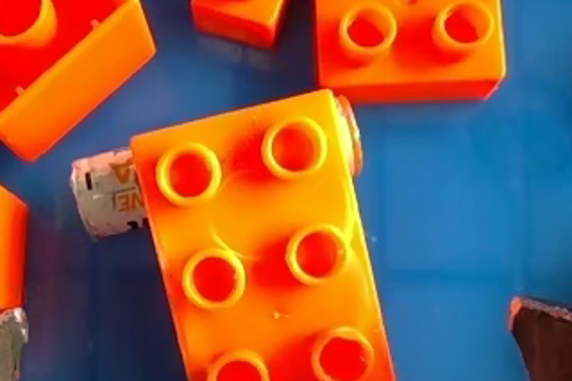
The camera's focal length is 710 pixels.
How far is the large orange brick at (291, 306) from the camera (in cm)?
10.0
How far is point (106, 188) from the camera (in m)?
0.114
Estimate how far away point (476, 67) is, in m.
0.118
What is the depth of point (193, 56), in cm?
12.9
